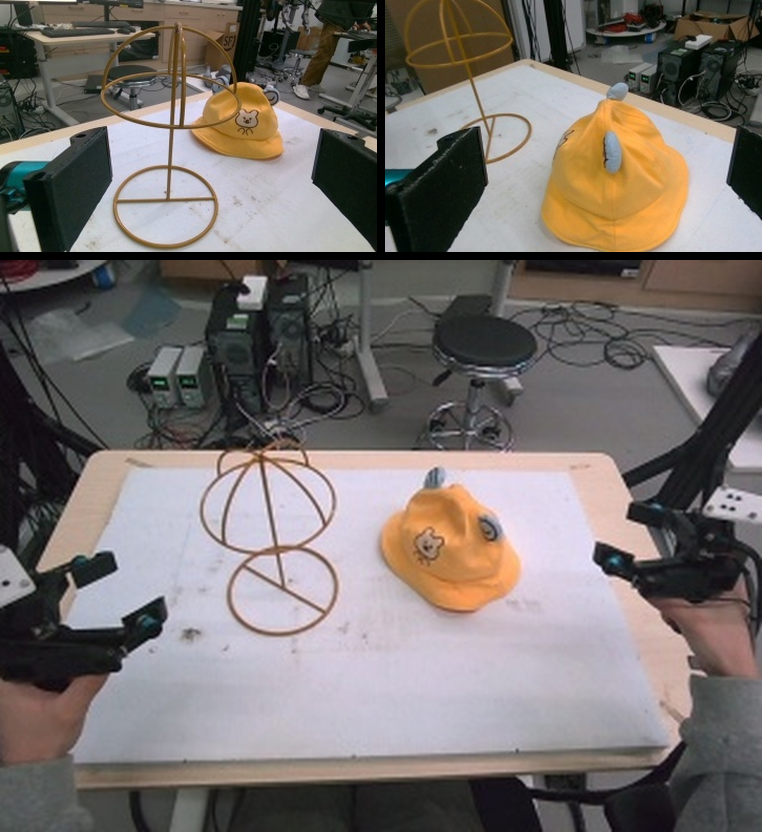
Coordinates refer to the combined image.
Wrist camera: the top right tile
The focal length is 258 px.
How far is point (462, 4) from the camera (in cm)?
188.7
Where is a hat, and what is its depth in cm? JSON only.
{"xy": [615, 178], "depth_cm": 27.6}
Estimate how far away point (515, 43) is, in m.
2.273
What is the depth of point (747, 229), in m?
0.294
